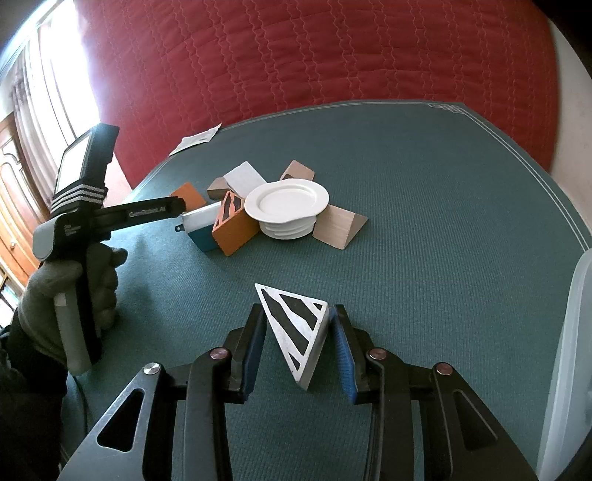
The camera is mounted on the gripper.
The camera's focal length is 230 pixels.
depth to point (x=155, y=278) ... 7.6 inches
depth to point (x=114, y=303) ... 6.3 inches
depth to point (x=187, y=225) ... 7.5 inches
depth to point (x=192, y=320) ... 5.9 inches
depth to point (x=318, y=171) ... 9.6 inches
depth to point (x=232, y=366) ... 2.9 inches
